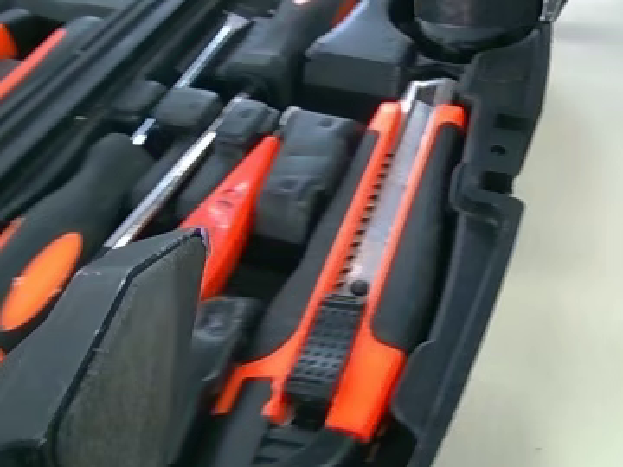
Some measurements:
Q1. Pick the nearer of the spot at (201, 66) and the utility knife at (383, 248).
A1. It's the utility knife at (383, 248).

